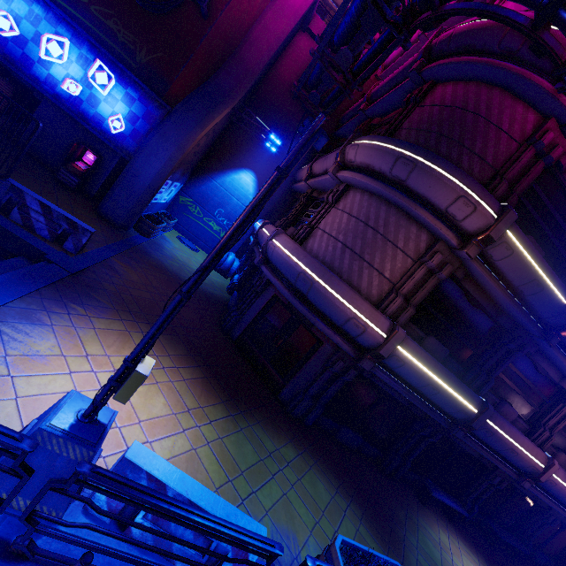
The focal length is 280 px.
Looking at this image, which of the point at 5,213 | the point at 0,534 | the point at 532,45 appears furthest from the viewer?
the point at 5,213

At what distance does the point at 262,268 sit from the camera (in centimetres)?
1124

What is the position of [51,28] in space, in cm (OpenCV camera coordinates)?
(-930, -1023, 1138)

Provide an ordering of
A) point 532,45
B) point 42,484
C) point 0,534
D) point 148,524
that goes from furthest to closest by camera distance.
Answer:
point 532,45 → point 148,524 → point 42,484 → point 0,534

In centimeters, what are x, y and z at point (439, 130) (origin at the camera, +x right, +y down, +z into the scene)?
(518, -504, 934)

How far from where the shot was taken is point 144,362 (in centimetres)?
367

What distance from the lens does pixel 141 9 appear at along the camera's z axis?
12203 millimetres

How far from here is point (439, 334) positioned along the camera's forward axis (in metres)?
10.6

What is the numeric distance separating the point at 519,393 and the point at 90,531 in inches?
593

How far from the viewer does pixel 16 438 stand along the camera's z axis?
2518mm

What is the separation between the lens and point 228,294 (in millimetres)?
16453

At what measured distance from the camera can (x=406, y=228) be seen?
930 centimetres

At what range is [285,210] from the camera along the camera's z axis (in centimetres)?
2061

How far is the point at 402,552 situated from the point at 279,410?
4.99 meters

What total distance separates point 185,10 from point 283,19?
16.1 feet

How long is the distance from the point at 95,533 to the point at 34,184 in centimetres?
1222

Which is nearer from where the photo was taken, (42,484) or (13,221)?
(42,484)

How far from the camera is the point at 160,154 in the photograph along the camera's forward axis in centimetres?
1254

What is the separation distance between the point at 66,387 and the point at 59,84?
13.5 metres

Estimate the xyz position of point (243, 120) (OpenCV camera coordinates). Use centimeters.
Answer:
(-266, -1098, 1916)

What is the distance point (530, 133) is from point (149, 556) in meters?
13.5

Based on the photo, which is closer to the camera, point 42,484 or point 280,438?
point 42,484

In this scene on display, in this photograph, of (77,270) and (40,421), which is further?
(77,270)
